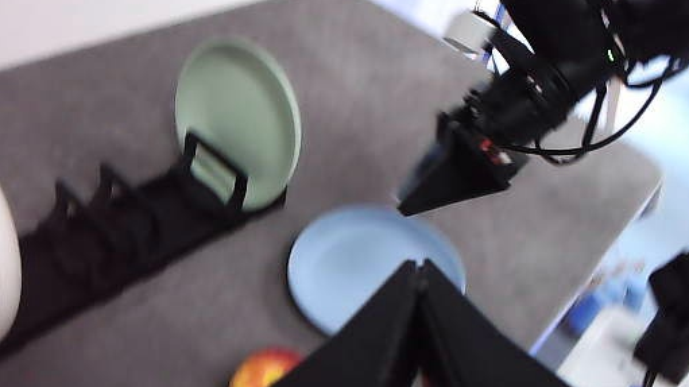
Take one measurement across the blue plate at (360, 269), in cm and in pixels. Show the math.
Real size ≈ 19.7 cm
Edges: (287, 287), (443, 236)
Size in the image = sqrt((443 - 287)^2 + (287 - 236)^2) = 164 px
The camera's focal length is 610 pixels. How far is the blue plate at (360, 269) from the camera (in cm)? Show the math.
Distance = focal length * real size / size in the image = 610 * 19.7 / 164 = 73.3 cm
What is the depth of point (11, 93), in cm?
79.8
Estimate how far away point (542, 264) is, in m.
0.771
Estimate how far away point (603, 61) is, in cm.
45.4
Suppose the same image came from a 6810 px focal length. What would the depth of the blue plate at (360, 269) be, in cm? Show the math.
Distance = focal length * real size / size in the image = 6810 * 19.7 / 164 = 818.0 cm
